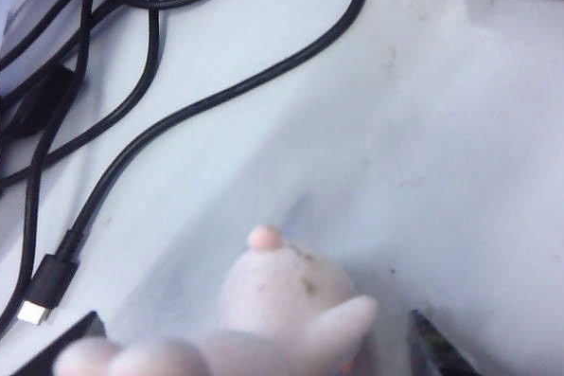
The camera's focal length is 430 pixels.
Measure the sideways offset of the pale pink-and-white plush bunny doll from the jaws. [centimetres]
1 centimetre right

